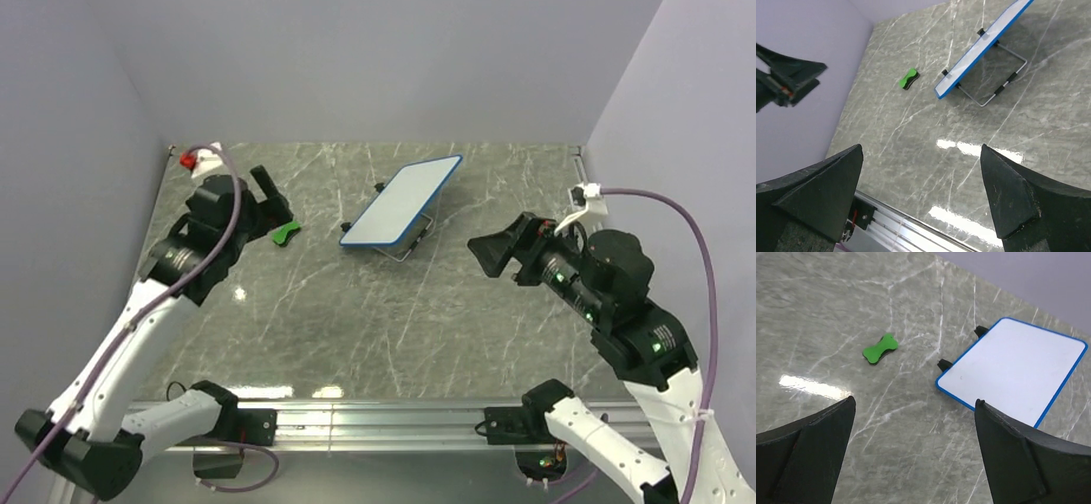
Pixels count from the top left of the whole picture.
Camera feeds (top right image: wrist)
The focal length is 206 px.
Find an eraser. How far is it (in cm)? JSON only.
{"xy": [908, 79], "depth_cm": 68.0}
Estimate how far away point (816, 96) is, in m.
0.81
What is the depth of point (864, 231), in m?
0.60
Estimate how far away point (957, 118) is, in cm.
54.8
